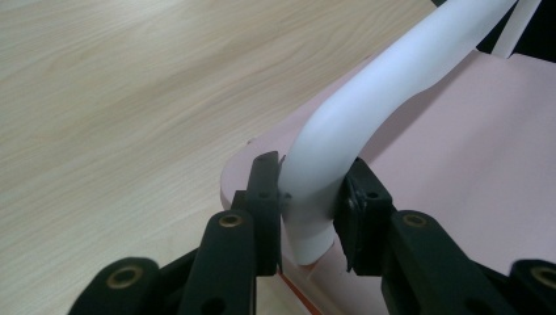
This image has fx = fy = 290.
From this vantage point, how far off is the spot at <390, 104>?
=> 89 millimetres
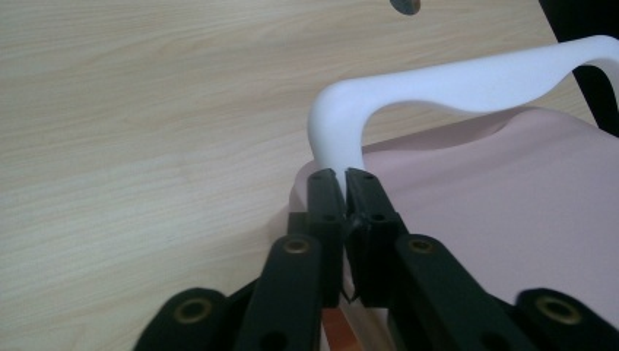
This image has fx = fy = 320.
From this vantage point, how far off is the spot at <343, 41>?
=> 386 millimetres
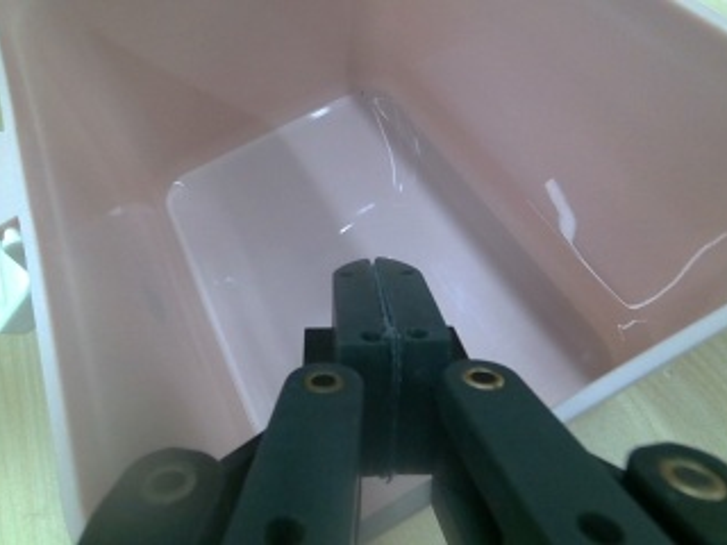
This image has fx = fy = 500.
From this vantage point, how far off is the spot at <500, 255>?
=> 234 millimetres
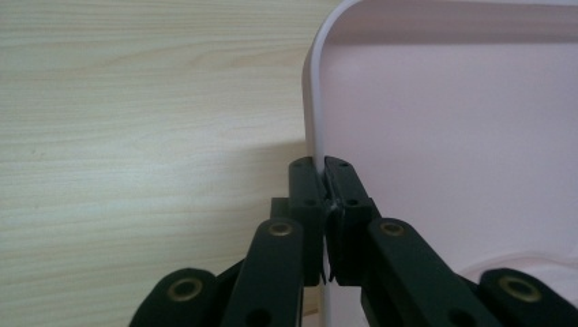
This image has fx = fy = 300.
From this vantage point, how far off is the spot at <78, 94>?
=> 221 millimetres
